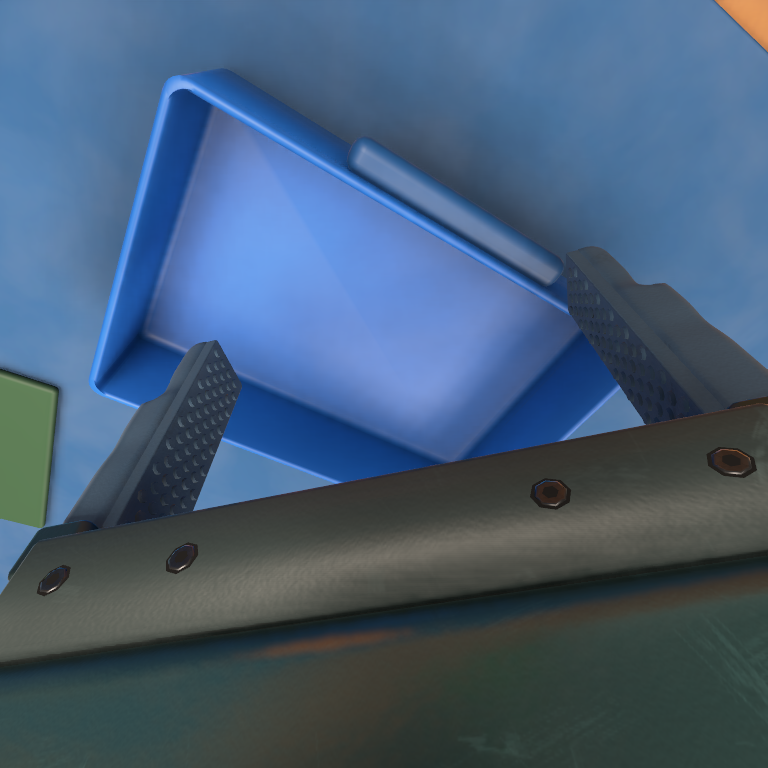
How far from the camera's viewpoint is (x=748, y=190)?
18.3 cm

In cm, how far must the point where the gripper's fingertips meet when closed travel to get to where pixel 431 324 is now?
6.5

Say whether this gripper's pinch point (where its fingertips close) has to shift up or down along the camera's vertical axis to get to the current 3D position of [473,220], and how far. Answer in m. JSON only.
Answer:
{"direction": "up", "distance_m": 0.032}

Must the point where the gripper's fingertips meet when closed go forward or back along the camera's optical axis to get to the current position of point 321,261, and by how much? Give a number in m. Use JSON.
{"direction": "forward", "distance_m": 0.044}

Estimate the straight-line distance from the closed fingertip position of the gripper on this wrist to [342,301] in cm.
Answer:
6.1

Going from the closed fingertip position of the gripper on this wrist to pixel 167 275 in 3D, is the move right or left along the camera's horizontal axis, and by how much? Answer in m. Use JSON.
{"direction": "left", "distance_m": 0.093}

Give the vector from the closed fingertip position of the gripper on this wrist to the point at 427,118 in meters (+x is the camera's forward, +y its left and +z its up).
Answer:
(0.016, -0.014, 0.075)

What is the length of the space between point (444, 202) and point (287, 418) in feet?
0.414

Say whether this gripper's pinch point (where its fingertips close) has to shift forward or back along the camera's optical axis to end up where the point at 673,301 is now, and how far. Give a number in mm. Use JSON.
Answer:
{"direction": "back", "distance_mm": 48}

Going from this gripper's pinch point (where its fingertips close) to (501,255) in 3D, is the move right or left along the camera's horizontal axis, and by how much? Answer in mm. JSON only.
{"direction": "right", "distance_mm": 37}

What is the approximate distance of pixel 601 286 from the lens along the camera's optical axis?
4.63 inches

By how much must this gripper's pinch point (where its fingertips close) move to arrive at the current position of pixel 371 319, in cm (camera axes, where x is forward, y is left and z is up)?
(6.0, 0.7, 1.0)

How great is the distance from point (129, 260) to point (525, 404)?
177 mm

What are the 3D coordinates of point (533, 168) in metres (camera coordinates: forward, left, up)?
(0.178, -0.056, 0.081)

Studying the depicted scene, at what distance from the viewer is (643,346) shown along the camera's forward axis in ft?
0.318

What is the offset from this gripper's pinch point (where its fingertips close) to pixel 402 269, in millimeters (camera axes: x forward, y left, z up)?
(46, -6, 29)

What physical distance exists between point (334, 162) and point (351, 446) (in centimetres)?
13.6

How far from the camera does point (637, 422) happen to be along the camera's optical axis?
0.827ft

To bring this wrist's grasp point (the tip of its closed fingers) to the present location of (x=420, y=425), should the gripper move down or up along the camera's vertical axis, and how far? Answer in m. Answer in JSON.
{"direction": "down", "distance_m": 0.041}

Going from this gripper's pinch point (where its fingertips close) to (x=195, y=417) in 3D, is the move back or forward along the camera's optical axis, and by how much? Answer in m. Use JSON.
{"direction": "back", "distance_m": 0.020}
